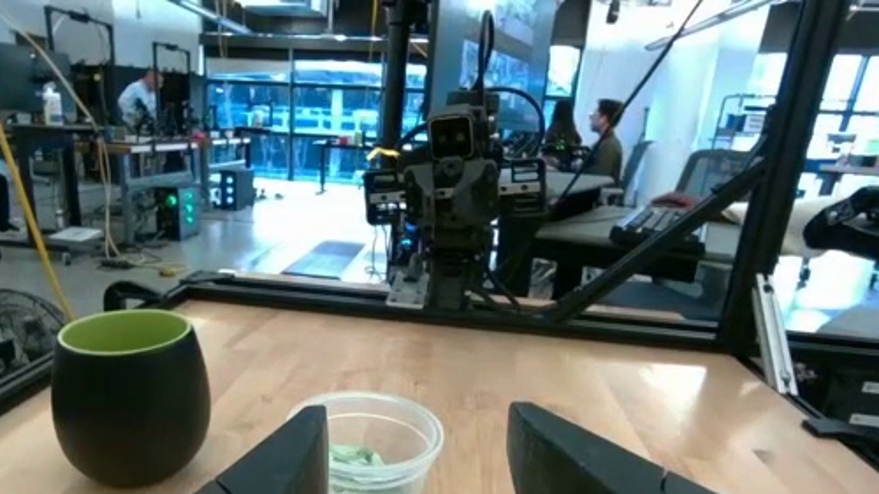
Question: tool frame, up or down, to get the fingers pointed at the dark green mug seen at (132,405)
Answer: Down.

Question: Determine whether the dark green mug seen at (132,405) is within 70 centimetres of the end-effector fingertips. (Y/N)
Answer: Y.

